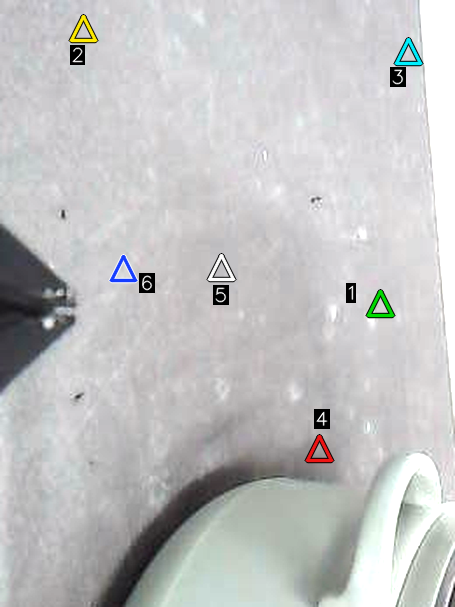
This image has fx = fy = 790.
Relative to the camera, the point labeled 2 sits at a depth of 32.9 cm.
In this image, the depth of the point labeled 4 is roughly 51.3 cm.
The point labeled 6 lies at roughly 34.5 cm from the camera.
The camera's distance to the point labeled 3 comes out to 71.2 cm.
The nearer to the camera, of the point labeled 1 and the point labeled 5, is the point labeled 5.
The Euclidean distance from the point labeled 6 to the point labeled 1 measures 32.4 cm.
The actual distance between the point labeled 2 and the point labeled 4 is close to 30.2 cm.
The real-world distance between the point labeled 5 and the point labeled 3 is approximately 39.3 cm.
